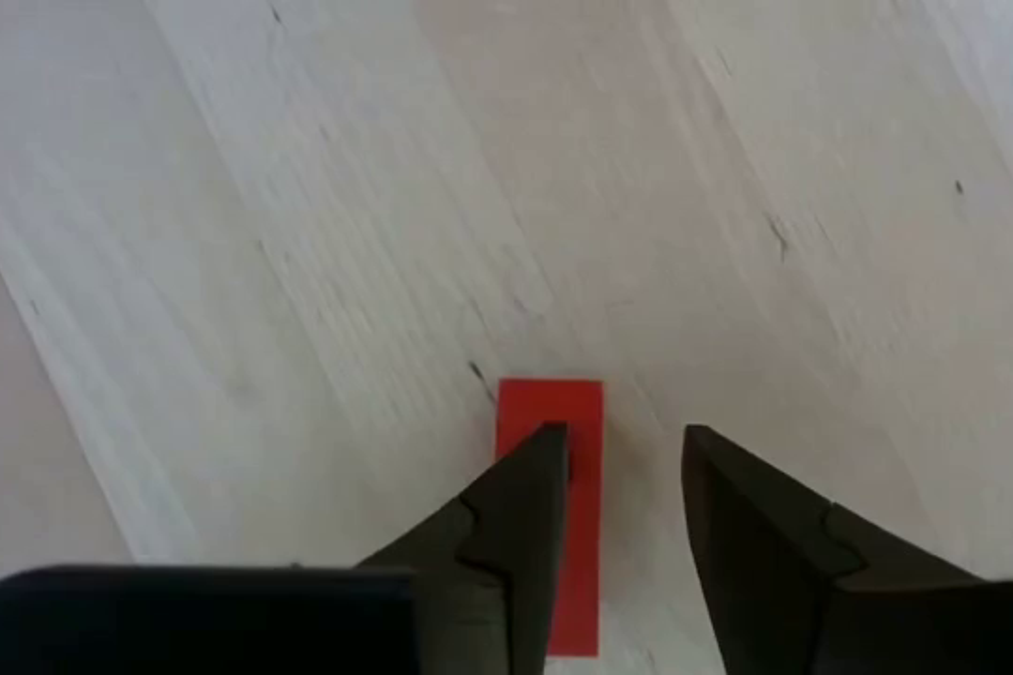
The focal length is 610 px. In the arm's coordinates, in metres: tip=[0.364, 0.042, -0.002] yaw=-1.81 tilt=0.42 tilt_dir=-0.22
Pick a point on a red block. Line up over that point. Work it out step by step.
Red block: at (535, 402)
Spot straight below the gripper: (618, 445)
Error right in the picture ~ -0.015 m
Error up in the picture ~ 0.009 m
Picture right, in the arm's axes = (cos(yaw), sin(yaw)) = (cos(-1.81), sin(-1.81)) = (-0.237, -0.972)
Picture up, in the arm's axes = (-sin(yaw), cos(yaw)) = (0.972, -0.237)
Move = error right * picture right + error up * picture up = -0.015 * (-0.237, -0.972) + 0.009 * (0.972, -0.237) = (0.012, 0.012) m
Target = tip + move = (0.364, 0.042) + (0.012, 0.012) = (0.376, 0.054) m
Length of the move = sqrt(0.012**2 + 0.012**2) = 0.017 m
Already lined up (within 0.02 m)? 0.017 < 0.02, so yes
